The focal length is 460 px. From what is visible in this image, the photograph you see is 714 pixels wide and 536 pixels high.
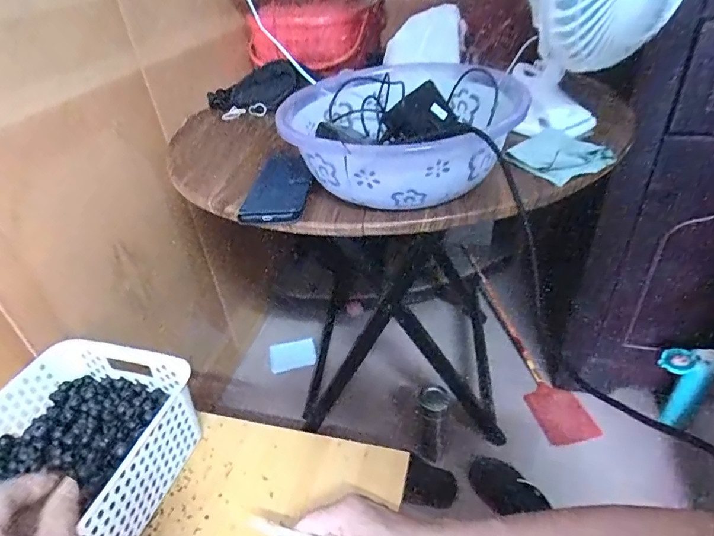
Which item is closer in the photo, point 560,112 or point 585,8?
point 585,8

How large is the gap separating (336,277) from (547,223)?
0.663 metres

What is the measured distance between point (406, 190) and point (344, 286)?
93.9 cm

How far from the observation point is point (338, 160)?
0.474 m

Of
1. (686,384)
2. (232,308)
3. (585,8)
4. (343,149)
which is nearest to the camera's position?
(343,149)

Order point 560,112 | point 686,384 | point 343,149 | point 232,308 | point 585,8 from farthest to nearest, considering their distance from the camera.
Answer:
point 232,308 → point 686,384 → point 560,112 → point 585,8 → point 343,149

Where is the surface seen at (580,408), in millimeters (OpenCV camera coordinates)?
(549, 344, 1119)

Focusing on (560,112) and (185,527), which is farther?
(560,112)

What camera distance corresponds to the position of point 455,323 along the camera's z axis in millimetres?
1281

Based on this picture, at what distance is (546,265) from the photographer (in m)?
1.048

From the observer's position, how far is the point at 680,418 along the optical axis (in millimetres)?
1056

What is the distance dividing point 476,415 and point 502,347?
30.7cm

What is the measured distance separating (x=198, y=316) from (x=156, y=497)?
81.9 cm

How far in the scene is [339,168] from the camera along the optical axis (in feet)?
1.592

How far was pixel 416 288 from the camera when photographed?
4.658 feet

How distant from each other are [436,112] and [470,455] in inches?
30.08

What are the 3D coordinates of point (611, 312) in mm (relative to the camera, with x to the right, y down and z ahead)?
(609, 105, 1089)

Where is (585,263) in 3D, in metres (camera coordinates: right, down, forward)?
(0.513, -0.010, 1.022)

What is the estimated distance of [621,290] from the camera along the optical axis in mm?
1050

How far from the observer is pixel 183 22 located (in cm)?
100.5

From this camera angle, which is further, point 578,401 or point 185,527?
point 578,401

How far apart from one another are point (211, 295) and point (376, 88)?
83.8 centimetres

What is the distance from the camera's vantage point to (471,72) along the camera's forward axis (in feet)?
1.967
